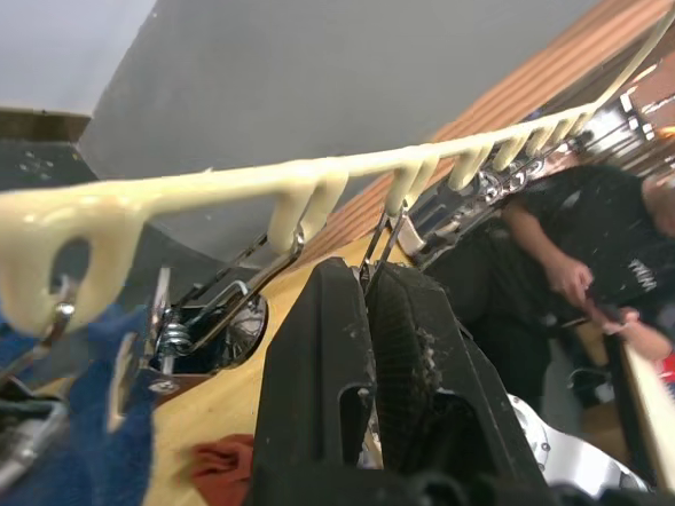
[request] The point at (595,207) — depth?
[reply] 41.9 inches.
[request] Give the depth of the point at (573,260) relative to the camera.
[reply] 42.1 inches.
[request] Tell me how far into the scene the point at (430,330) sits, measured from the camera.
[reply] 2.8 inches.
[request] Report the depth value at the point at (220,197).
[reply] 2.8 inches.
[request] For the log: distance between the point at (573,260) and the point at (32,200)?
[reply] 46.3 inches.
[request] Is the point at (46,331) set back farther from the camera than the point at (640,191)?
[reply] No.
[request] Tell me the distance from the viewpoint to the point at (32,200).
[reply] 2.4 inches.
